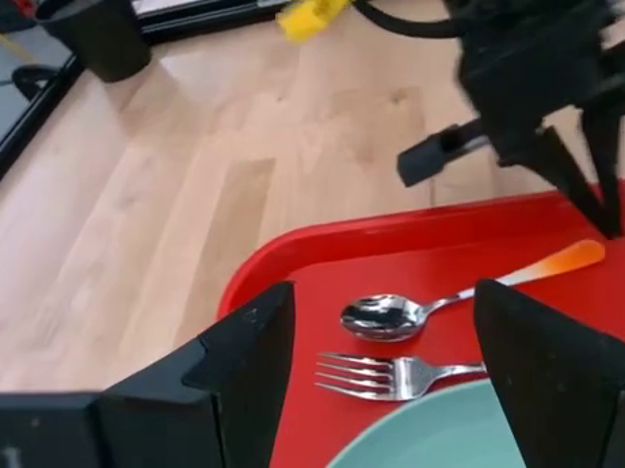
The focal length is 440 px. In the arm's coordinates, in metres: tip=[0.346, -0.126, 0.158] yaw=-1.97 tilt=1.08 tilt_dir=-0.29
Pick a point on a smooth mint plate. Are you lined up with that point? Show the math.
Smooth mint plate: at (450, 434)
Spot straight below the gripper: (419, 457)
Gap right in the image ~ 0.016 m
Gap up in the image ~ 0.010 m
Image right, in the arm's axes = (cos(yaw), sin(yaw)) = (cos(-1.97), sin(-1.97)) = (-0.389, -0.921)
Image up, in the arm's axes = (-sin(yaw), cos(yaw)) = (0.921, -0.389)
Move = gap right * image right + gap up * image up = 0.016 * (-0.389, -0.921) + 0.010 * (0.921, -0.389) = (0.003, -0.019) m
New position = tip + move = (0.346, -0.126) + (0.003, -0.019) = (0.349, -0.145) m
Distance to move = sqrt(0.003**2 + (-0.019)**2) = 0.019 m
Lined up (within 0.02 m)? 0.019 < 0.02, so yes
